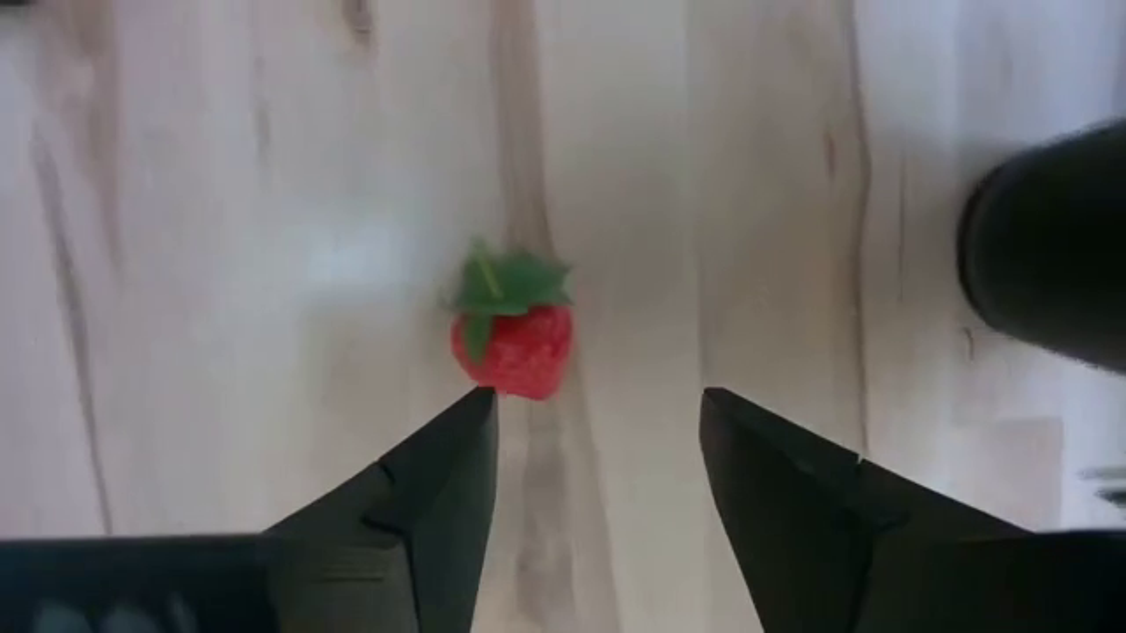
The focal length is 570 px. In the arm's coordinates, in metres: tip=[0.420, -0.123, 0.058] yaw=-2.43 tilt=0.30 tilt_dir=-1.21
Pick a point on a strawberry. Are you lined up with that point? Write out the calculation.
Strawberry: pixel (511, 334)
Going straight down, the gripper lands at: (570, 362)
Offset right in the picture ≈ -0.019 m
Offset up in the picture ≈ 0.012 m
Picture right, in the arm's axes = (cos(yaw), sin(yaw)) = (cos(-2.43), sin(-2.43)) = (-0.757, -0.653)
Picture up, in the arm's axes = (-sin(yaw), cos(yaw)) = (0.653, -0.757)
Move = offset right * picture right + offset up * picture up = -0.019 * (-0.757, -0.653) + 0.012 * (0.653, -0.757) = (0.022, 0.003) m
Target = tip + move = (0.420, -0.123) + (0.022, 0.003) = (0.442, -0.120) m
Distance to move = sqrt(0.022^2 + 0.003^2) = 0.022 m
Lined up (within 0.02 m)? 0.022 >= 0.02, so no
